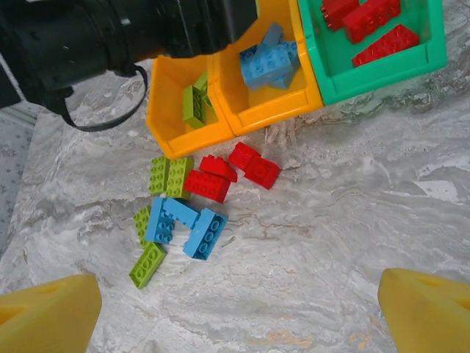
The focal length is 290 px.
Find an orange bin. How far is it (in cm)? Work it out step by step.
Location: (250, 110)
Opposite edges: (209, 78), (307, 52)
Size in the image = sqrt((307 - 209)^2 + (78 - 52)^2) = 101 px
True size ≈ 12.7 cm
Depth = focal length * true size / size in the image = 290 * 12.7 / 101 = 36.5 cm
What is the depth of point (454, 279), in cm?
24.4
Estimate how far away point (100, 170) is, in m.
0.581
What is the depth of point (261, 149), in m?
0.392
